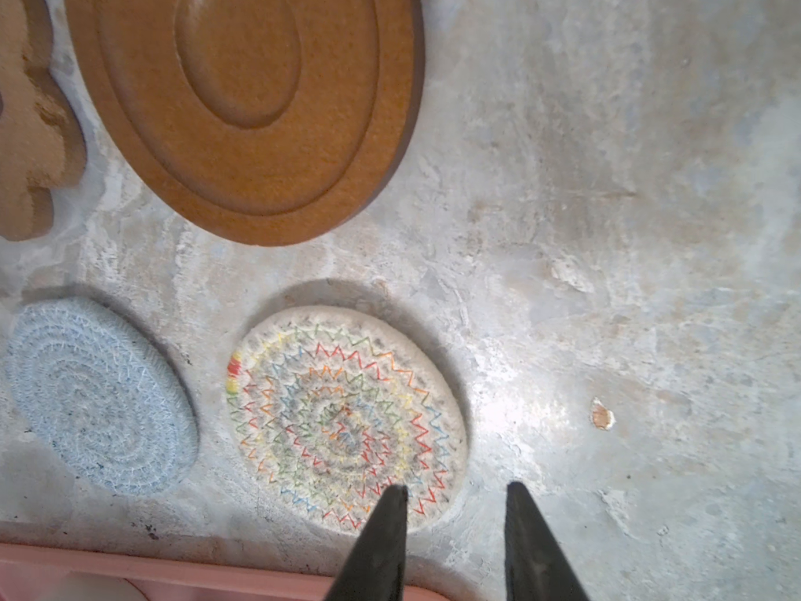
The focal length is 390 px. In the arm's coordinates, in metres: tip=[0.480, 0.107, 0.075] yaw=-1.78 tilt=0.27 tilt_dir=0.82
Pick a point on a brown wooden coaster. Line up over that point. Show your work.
Brown wooden coaster: pixel (245, 22)
Going straight down, the gripper lands at: (477, 380)
Gap right in the image: about -0.068 m
Gap up in the image: about 0.109 m
Image right, in the arm's axes = (cos(yaw), sin(yaw)) = (cos(-1.78), sin(-1.78)) = (-0.208, -0.978)
Image up, in the arm's axes = (-sin(yaw), cos(yaw)) = (0.978, -0.208)
Move = gap right * image right + gap up * image up = -0.068 * (-0.208, -0.978) + 0.109 * (0.978, -0.208) = (0.121, 0.044) m
Goal = tip + move = (0.480, 0.107) + (0.121, 0.044) = (0.601, 0.151) m
Length of the move = sqrt(0.121^2 + 0.044^2) = 0.129 m
Lined up before moving (within 0.02 m)? 0.129 >= 0.02, so no
